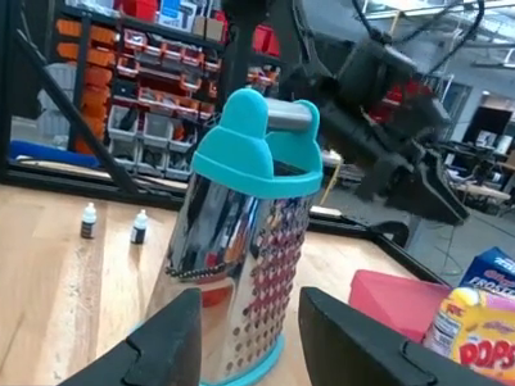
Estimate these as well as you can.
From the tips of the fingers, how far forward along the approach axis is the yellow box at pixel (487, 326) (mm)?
203 mm

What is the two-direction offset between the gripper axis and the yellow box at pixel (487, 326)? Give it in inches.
right by 8.9 in; down by 5.6 in

